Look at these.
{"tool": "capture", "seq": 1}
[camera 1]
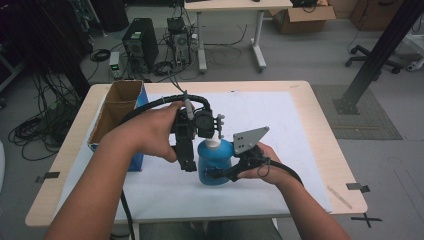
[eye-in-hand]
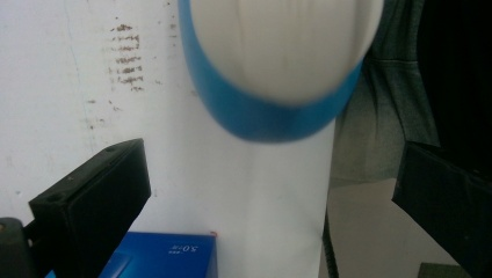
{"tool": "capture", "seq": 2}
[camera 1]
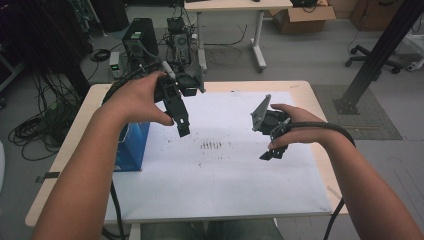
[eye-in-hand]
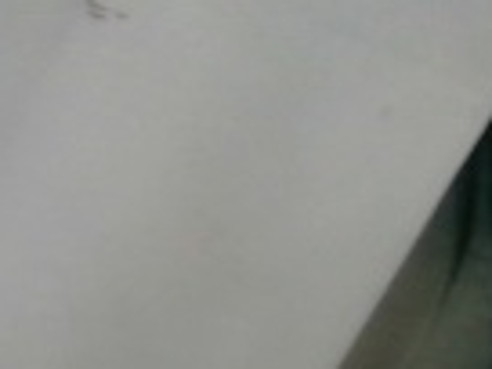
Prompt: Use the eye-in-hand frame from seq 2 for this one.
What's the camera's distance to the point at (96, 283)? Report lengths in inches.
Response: 12.8 inches

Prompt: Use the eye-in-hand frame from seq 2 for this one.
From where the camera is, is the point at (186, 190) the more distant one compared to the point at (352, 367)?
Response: no

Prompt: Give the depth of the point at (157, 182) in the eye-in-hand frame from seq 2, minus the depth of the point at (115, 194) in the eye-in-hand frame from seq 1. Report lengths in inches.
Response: 9.8 inches

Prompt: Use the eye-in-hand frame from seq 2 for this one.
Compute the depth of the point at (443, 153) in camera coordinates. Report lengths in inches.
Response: 13.8 inches

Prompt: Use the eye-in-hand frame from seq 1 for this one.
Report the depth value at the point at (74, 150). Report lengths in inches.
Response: 12.4 inches

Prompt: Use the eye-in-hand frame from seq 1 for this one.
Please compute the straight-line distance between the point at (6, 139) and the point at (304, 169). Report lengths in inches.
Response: 14.8 inches

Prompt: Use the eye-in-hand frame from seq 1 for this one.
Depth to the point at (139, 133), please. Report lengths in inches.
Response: 12.1 inches

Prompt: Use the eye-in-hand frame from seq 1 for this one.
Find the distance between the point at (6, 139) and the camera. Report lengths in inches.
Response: 12.4 inches

